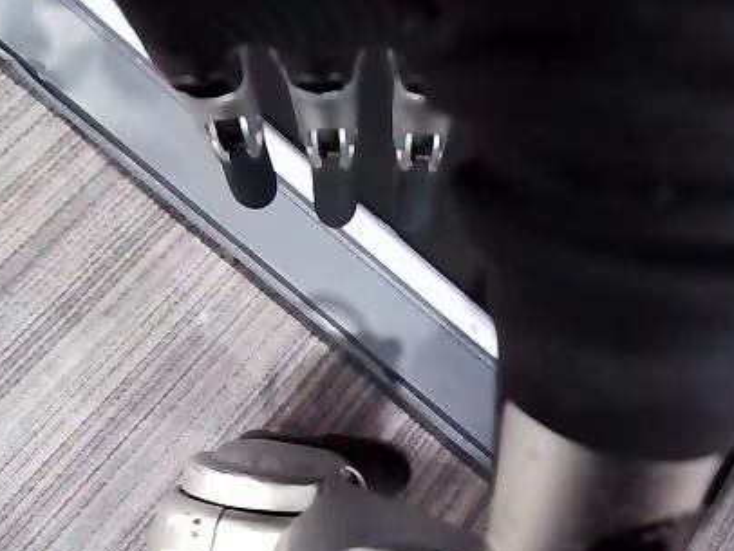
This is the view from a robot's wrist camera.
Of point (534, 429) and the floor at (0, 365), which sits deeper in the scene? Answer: the floor at (0, 365)
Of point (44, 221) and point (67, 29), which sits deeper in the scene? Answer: point (44, 221)
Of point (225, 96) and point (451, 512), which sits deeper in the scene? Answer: point (451, 512)
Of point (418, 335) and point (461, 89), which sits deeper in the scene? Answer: point (418, 335)
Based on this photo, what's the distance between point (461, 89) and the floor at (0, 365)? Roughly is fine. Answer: approximately 24 in
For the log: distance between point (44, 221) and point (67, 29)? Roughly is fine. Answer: approximately 7 in
